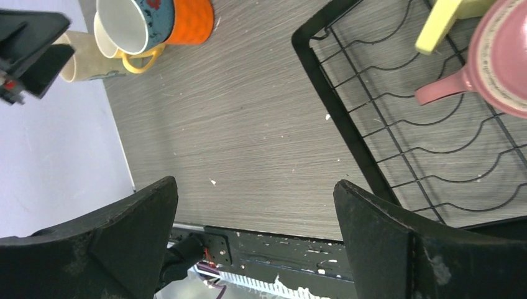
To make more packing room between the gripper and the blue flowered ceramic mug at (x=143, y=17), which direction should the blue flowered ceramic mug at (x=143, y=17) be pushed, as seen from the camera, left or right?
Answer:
Left
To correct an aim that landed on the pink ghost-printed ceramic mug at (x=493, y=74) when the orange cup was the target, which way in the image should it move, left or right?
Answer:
Left
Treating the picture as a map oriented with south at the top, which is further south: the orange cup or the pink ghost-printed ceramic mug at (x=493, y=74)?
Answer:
The orange cup
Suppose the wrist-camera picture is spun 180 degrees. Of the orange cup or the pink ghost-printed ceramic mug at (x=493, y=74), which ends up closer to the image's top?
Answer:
The pink ghost-printed ceramic mug
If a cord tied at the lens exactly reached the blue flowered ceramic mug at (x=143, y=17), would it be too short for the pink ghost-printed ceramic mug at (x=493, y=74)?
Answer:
No
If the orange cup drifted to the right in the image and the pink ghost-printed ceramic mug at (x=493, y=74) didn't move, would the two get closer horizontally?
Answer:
Yes
